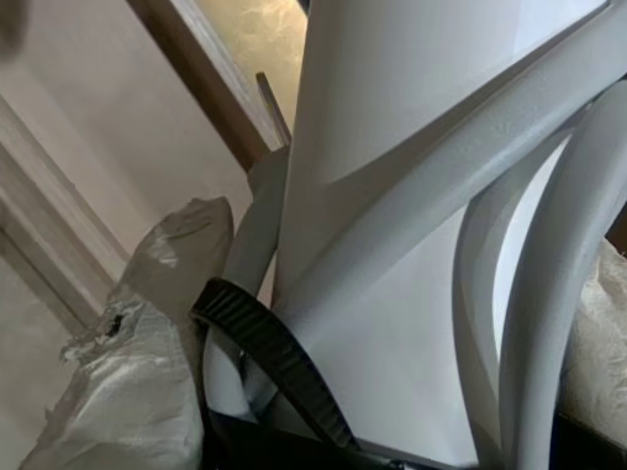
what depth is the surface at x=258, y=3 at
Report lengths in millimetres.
about 1030 mm
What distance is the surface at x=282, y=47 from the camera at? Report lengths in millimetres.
about 1054 mm
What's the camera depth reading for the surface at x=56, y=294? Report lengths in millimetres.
about 1020 mm
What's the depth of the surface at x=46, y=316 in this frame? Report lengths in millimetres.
about 1025 mm
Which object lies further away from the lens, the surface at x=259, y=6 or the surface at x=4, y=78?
the surface at x=259, y=6
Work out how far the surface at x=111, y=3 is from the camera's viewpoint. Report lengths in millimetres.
about 739 mm
